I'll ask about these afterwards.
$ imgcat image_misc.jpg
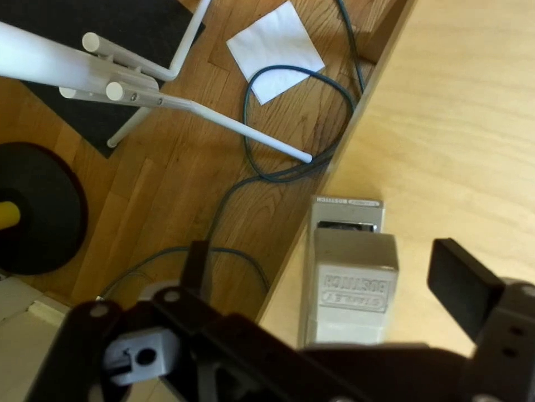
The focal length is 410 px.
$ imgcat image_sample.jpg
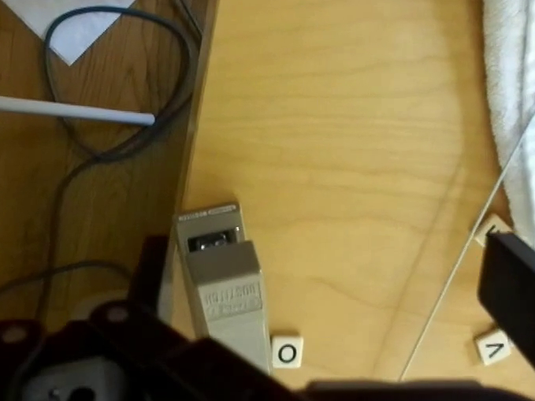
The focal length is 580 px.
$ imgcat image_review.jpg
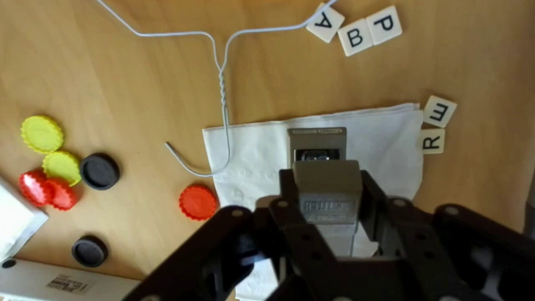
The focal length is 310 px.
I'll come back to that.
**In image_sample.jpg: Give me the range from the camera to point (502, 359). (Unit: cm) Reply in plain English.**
37.2 cm from the camera.

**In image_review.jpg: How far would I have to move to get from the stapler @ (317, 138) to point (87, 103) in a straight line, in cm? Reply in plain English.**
Just about 19.2 cm.

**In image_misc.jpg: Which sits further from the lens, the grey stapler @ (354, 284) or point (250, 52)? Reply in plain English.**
Point (250, 52) is further away.

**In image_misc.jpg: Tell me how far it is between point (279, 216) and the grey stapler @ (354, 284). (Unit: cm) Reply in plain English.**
It comes to 82.0 cm.

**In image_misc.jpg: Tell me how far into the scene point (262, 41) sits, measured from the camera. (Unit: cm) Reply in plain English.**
Maybe 91.9 cm.

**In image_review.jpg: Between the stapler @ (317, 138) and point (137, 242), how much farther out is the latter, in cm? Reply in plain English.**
Around 10.9 cm, I think.

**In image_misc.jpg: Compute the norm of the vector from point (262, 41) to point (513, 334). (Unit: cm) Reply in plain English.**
~91.4 cm

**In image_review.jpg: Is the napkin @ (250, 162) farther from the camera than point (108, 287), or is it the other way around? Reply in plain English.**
Point (108, 287) is deeper.

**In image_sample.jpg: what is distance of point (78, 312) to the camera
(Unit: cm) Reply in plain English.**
Approximately 107.0 cm.

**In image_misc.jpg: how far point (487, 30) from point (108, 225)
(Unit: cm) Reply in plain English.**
I get 99.2 cm.

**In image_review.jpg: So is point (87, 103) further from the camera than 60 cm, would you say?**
Nope

